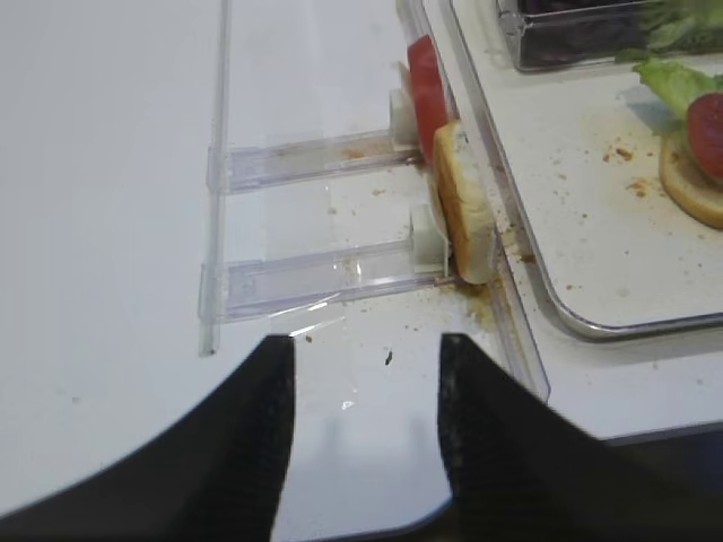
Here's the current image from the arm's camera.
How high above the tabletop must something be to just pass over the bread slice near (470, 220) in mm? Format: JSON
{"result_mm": 86}
